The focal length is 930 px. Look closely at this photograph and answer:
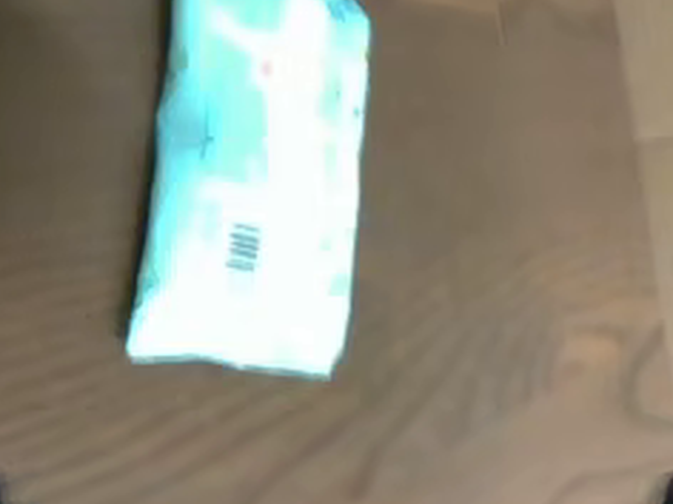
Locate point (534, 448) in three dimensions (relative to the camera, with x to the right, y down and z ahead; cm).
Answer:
(9.1, 9.0, 43.5)

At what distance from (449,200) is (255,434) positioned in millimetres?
153

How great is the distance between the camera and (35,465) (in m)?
0.220

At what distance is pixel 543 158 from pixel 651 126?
5.06 inches

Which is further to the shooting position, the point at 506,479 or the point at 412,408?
the point at 506,479

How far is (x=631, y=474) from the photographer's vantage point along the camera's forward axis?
0.529 m

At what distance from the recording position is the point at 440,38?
1.324 ft

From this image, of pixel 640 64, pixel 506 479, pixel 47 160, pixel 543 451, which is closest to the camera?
pixel 47 160

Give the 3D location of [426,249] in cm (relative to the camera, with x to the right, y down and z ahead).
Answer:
(3.6, -0.2, 37.4)

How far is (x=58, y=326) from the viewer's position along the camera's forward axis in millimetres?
228

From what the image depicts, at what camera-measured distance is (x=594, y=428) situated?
49.2 centimetres

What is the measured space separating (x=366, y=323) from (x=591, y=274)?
219 millimetres

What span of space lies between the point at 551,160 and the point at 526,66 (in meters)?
0.052

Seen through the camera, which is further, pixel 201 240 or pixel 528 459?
pixel 528 459

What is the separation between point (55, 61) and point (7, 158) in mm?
30

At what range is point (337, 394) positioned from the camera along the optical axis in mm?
318

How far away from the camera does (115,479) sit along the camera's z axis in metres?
0.238

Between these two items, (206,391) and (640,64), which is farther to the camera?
(640,64)

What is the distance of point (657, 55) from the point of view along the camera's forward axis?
1.846 feet

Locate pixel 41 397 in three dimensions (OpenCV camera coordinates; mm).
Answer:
(-71, 35, 223)

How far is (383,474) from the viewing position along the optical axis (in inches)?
13.18

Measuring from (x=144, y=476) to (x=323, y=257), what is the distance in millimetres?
82

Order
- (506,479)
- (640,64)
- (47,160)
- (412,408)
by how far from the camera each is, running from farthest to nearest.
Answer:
(640,64) → (506,479) → (412,408) → (47,160)
